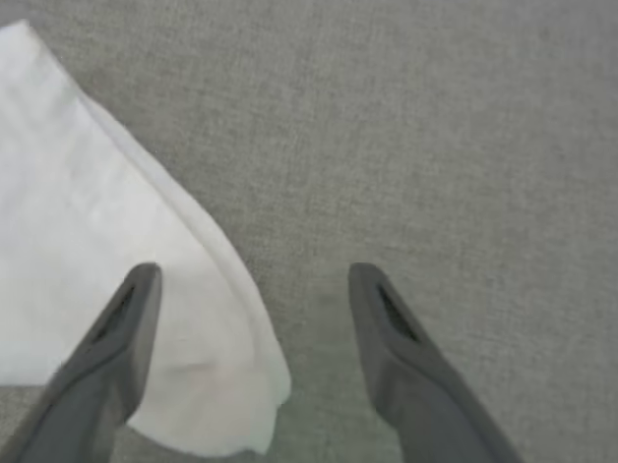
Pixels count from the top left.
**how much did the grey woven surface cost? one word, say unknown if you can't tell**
Unknown

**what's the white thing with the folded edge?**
It looks like a piece of white cloth.

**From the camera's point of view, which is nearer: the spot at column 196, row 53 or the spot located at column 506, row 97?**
The spot at column 196, row 53 is closer to the camera.

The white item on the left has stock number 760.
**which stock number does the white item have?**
Its stock number is 760.

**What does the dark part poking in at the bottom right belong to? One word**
Gripper

